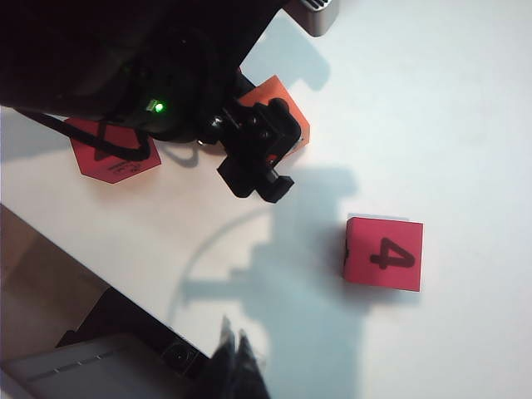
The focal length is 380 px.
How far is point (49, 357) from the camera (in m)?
0.633
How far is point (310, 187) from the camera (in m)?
0.340
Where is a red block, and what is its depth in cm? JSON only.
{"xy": [383, 248], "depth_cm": 27.8}
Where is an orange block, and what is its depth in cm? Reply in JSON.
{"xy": [272, 89], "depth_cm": 30.2}
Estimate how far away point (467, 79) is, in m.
0.339
